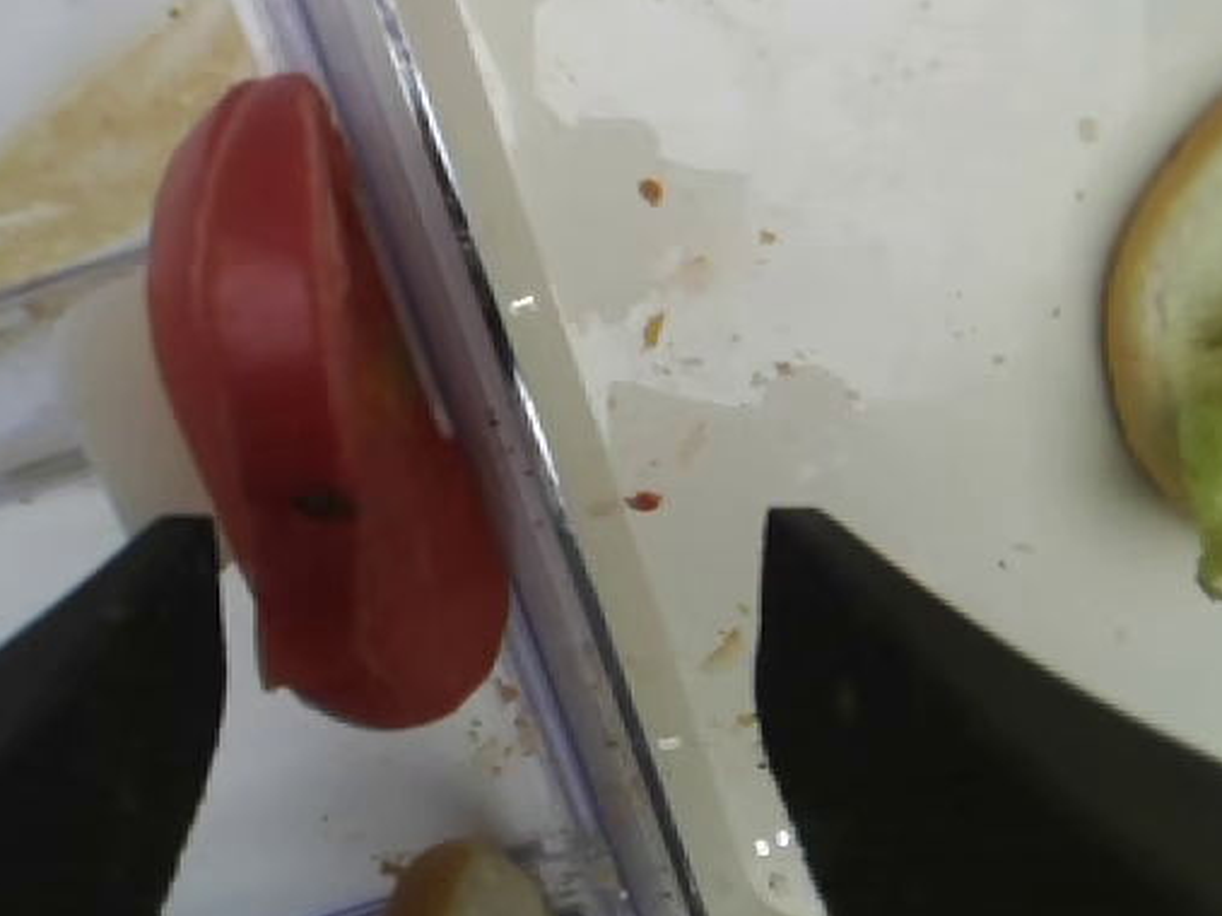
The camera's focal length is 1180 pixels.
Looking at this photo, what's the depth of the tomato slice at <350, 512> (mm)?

138 millimetres.

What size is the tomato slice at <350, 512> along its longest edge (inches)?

3.2 inches.

